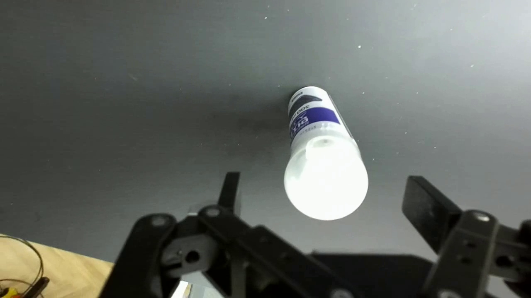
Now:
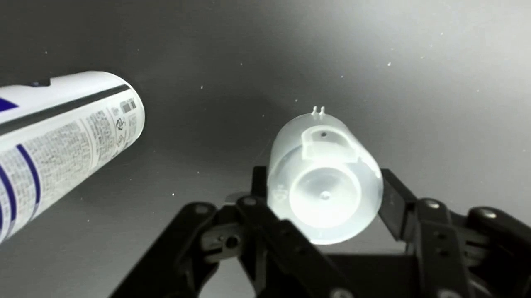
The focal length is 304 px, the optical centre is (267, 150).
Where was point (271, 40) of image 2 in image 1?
[404, 62]
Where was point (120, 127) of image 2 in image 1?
hidden
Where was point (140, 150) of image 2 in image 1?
hidden
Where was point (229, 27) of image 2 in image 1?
[380, 58]
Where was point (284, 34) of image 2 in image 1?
[411, 58]
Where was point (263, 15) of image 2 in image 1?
[399, 50]
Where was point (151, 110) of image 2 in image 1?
hidden
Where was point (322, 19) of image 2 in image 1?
[433, 47]
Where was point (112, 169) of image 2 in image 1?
hidden
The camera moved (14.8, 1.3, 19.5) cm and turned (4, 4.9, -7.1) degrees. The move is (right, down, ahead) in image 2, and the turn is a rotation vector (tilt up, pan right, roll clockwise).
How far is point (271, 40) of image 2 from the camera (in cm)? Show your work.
Match in image 1: (404, 62)
Lens distortion: small
Without the rotation = (404, 62) rotated by (-4, -4.9, 7.1) degrees = (380, 102)
Parallax in x = 380 - 271 = 109 px
Pixels from centre = 380 - 267 = 113 px
Depth = (focal length * move right - pixels from centre * move ahead) / parallax = (304 * 14.8 - 113 * 19.5) / 109 = (4499.2 - 2203.5) / 109 = 2295.7 / 109 = 21.1 cm
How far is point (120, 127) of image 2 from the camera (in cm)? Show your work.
Match in image 1: hidden, so can't triangulate
Estimated depth: about 19.3 cm
